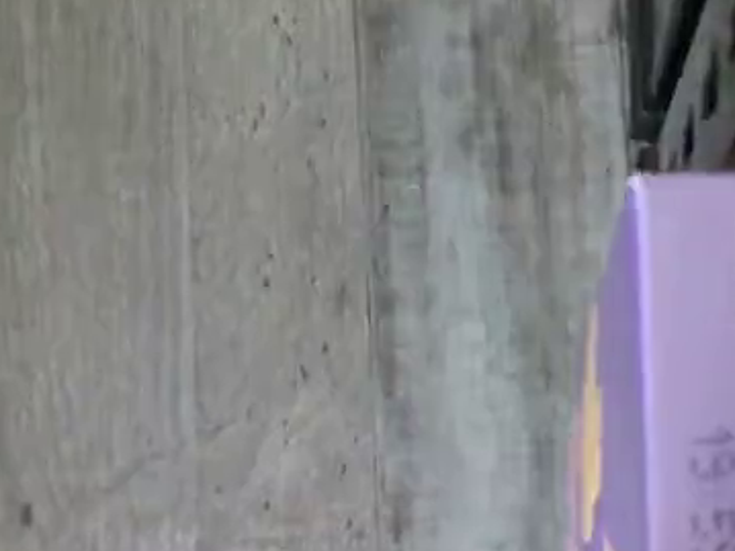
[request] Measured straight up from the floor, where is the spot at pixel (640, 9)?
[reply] Approximately 2.0 centimeters
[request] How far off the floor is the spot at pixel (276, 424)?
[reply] Approximately 0.0 centimeters
